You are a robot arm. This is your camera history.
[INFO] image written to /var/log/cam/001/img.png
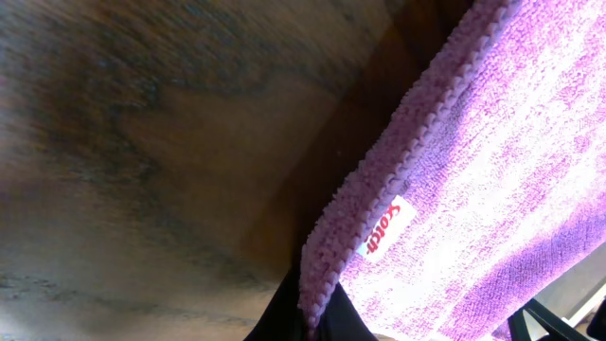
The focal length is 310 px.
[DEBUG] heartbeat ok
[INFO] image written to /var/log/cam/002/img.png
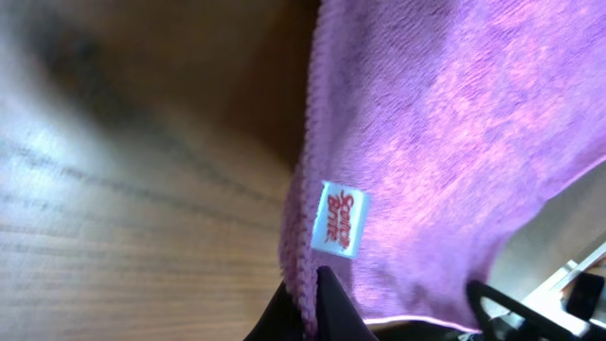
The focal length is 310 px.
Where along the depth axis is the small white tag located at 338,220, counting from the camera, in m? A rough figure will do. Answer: The depth of the small white tag located at 338,220 is 0.13 metres.
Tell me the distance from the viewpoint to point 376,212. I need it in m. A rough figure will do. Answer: In camera coordinates, point 376,212 has a depth of 0.15 metres.
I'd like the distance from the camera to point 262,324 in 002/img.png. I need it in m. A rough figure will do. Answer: The distance from the camera to point 262,324 in 002/img.png is 0.06 metres.
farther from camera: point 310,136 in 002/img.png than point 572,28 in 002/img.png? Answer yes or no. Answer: no
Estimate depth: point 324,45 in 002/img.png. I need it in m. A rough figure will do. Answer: In camera coordinates, point 324,45 in 002/img.png has a depth of 0.09 metres.
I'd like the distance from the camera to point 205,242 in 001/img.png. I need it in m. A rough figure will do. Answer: The distance between the lens and point 205,242 in 001/img.png is 0.07 metres.
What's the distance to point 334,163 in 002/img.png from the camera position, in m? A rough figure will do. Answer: Relative to the camera, point 334,163 in 002/img.png sits at a depth of 0.12 metres.
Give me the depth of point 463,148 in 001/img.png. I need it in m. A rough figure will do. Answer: The range from the camera to point 463,148 in 001/img.png is 0.10 metres.
